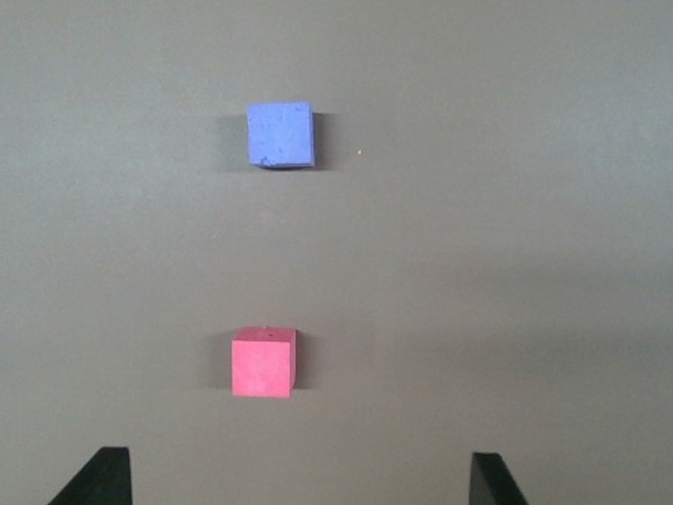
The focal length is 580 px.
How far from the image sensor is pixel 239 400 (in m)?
0.652

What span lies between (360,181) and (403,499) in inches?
14.51

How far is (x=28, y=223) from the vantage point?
0.637m

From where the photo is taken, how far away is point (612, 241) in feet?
2.052

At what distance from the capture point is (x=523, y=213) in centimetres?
62.5

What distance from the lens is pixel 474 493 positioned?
0.503 ft

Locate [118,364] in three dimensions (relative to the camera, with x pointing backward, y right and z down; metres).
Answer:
(-0.651, -0.248, 0.128)

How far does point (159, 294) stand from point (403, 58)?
36.9cm

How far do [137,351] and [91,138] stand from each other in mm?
240

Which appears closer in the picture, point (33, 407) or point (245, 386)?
point (245, 386)

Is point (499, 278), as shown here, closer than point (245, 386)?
No

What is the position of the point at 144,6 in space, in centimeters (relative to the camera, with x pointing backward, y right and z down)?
(-61.3, -20.2, -26.0)

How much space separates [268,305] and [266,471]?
0.196 m

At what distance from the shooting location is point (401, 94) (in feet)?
2.021

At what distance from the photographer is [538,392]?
0.644 m

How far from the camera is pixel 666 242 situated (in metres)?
0.624

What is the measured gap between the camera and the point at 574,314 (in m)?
0.634

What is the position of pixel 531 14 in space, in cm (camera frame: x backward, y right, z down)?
(-60.5, 20.4, -24.9)

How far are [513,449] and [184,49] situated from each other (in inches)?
22.53

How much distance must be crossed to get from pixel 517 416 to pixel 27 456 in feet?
1.872

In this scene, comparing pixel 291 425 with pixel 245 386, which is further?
pixel 291 425
